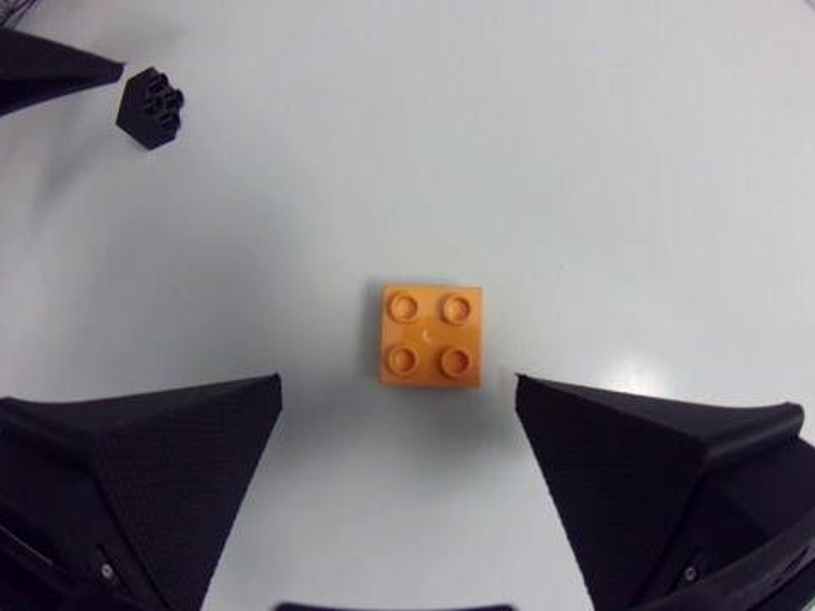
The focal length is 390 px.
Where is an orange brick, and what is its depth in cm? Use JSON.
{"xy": [432, 333], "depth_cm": 11.9}
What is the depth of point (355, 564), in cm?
12.4
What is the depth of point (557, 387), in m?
0.09
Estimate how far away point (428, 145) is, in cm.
15.2
